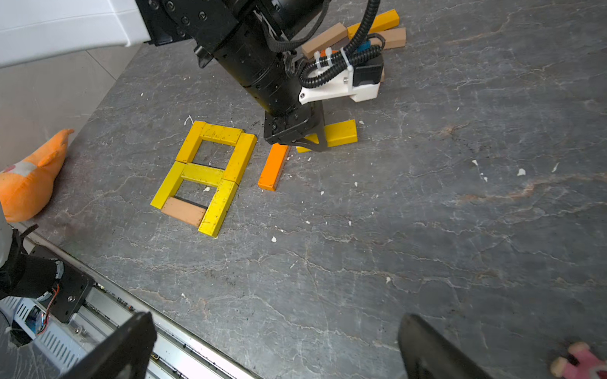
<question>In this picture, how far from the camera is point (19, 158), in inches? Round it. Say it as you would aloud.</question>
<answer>Twenty-two inches</answer>
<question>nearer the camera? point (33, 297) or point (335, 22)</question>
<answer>Point (33, 297)</answer>
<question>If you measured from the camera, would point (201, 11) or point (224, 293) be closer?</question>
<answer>Point (201, 11)</answer>
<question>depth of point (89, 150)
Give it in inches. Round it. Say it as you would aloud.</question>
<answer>Twenty-two inches</answer>
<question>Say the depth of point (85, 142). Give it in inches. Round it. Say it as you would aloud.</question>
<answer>Twenty-three inches</answer>
